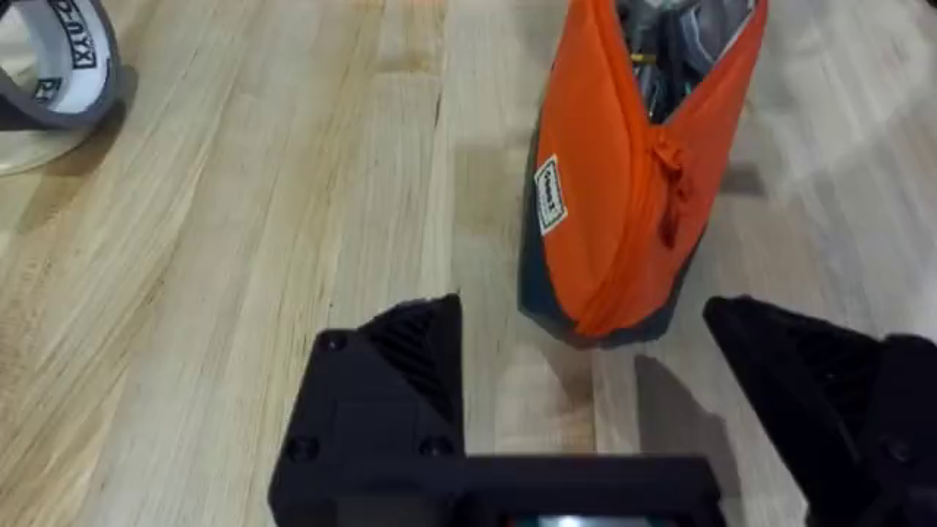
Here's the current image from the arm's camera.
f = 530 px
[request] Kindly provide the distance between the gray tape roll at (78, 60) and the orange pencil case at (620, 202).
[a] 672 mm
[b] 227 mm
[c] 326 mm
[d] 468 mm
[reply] c
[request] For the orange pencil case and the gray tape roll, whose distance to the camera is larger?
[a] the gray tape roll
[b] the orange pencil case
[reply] a
